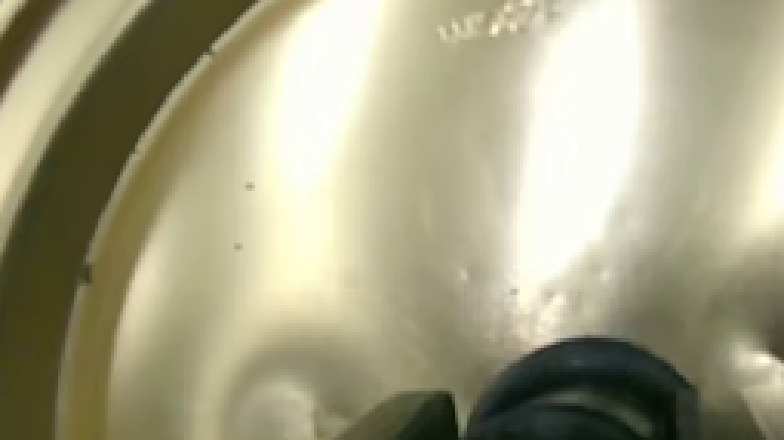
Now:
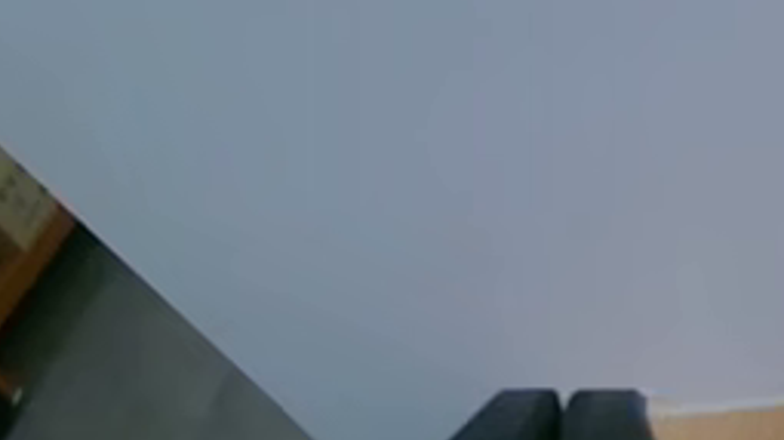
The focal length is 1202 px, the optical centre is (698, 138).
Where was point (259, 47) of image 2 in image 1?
out of view
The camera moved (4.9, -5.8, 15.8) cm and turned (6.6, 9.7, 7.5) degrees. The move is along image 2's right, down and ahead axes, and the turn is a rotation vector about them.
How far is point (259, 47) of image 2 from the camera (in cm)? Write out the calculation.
Same point in image 1: out of view, so can't triangulate
Depth ~ 40.3 cm
